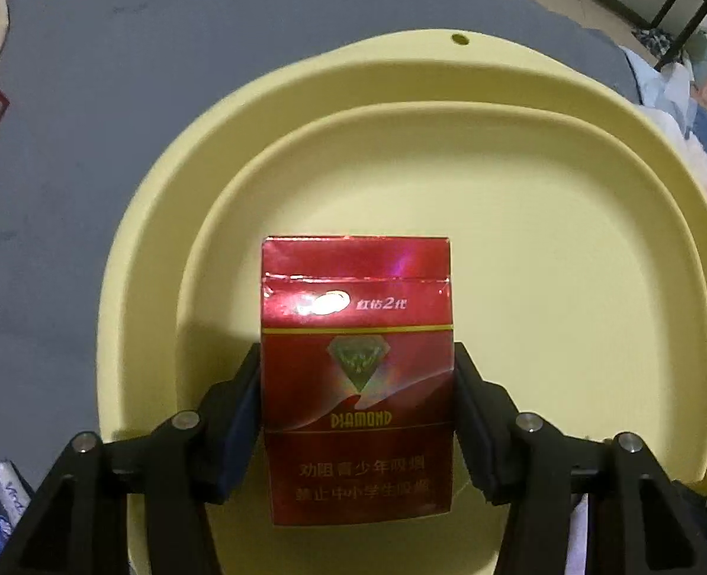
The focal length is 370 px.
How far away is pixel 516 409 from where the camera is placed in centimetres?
8.2

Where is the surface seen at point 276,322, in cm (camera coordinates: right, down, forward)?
(-2.0, 0.9, 9.3)

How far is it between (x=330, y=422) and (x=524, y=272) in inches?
3.39

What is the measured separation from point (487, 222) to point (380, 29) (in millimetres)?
105

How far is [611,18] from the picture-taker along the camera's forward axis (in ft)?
3.118

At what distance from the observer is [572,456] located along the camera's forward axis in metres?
0.066

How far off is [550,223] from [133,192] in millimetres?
162

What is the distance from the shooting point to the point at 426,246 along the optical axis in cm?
10.0

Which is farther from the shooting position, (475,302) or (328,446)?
(475,302)

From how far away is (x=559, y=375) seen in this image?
118mm

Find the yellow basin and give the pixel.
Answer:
(703, 236)

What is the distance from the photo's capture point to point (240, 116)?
100 millimetres

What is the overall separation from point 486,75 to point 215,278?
0.389 feet

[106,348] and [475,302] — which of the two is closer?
[106,348]

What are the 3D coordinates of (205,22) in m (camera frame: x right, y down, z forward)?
(-0.075, -0.130, 0.135)

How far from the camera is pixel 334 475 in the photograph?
9.2cm

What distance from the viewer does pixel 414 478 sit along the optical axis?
9.4cm

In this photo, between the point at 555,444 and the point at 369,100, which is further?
the point at 369,100
